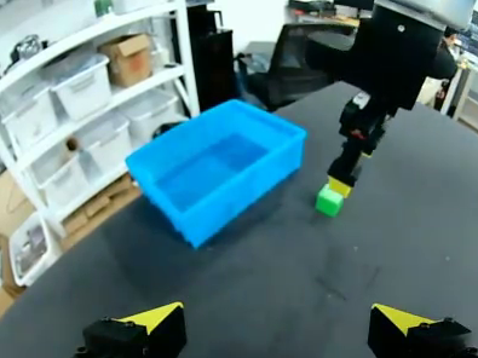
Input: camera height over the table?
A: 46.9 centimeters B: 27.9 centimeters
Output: B
